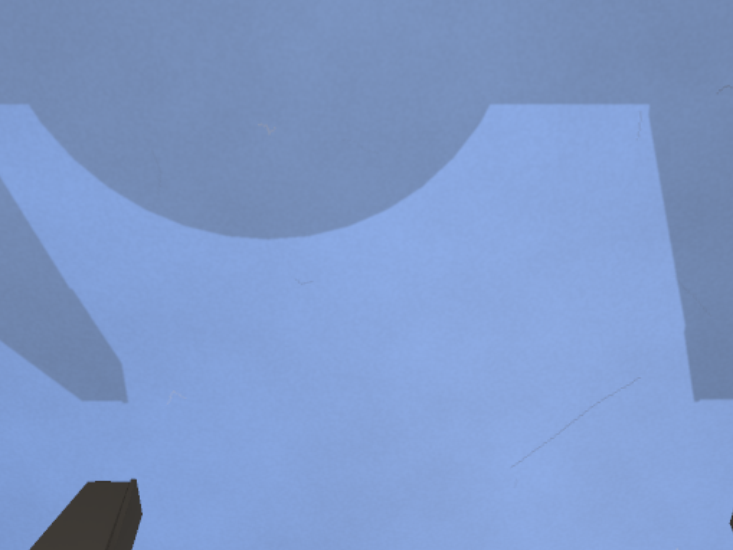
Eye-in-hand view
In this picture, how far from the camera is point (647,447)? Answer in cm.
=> 17.3cm
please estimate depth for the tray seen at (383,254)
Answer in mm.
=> 153mm
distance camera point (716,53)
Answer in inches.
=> 5.4in
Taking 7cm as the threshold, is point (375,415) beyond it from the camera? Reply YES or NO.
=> YES
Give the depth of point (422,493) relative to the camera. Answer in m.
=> 0.179m
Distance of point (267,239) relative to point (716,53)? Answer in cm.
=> 7.4cm
